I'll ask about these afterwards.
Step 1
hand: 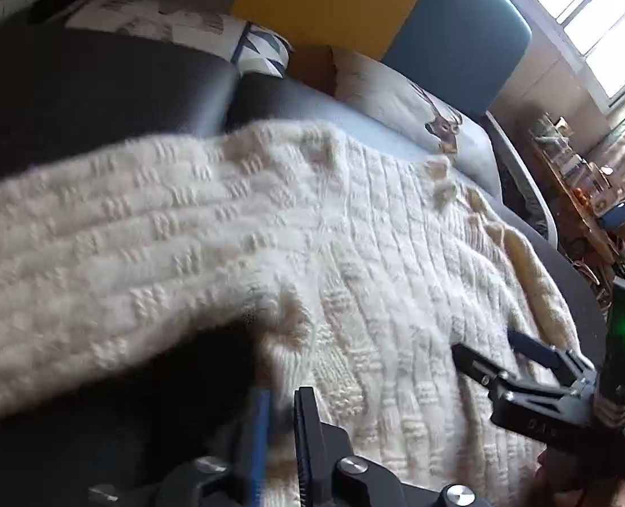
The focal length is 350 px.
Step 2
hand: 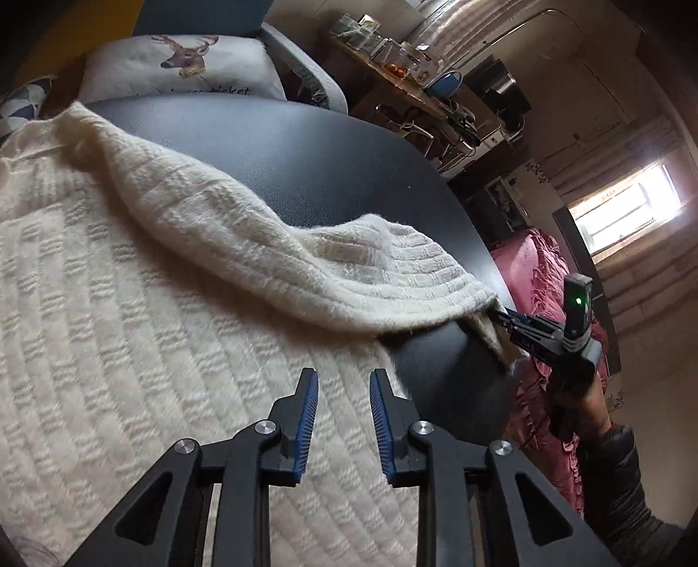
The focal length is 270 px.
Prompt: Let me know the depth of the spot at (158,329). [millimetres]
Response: 125

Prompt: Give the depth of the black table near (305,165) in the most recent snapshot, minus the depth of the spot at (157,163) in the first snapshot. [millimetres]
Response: 90

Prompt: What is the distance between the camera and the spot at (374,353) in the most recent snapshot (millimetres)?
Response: 210

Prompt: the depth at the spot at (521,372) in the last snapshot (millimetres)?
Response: 395

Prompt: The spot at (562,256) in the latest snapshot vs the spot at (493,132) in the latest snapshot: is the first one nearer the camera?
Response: no

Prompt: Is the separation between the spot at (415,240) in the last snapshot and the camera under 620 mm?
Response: yes

